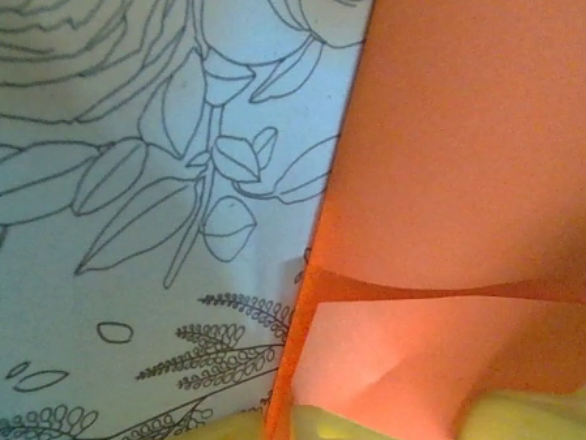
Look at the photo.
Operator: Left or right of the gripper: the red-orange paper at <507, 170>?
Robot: right
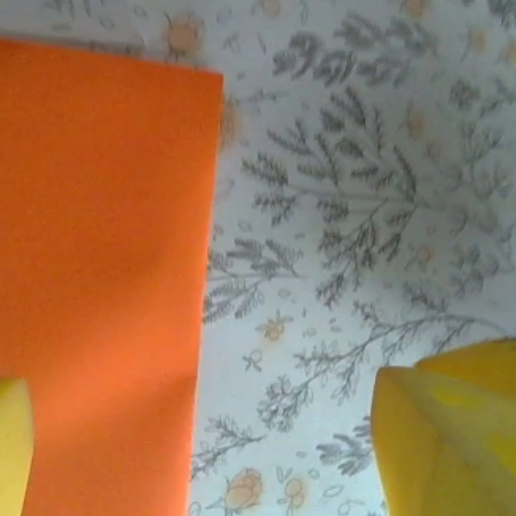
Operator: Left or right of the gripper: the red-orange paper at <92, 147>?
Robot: left
